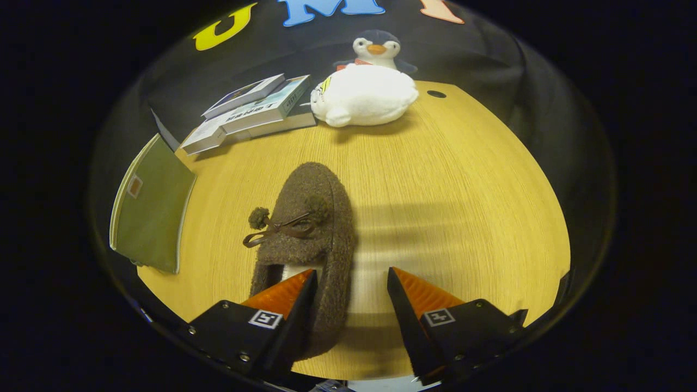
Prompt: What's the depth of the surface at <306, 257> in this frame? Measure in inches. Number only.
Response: 5.7

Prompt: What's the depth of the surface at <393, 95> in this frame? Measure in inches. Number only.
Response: 8.7

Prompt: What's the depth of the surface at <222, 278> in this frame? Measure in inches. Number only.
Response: 7.7

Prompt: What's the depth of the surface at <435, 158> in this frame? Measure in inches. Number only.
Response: 9.5

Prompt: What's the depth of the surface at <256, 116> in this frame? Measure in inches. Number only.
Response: 10.8

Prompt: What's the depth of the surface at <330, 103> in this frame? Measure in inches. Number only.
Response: 9.8

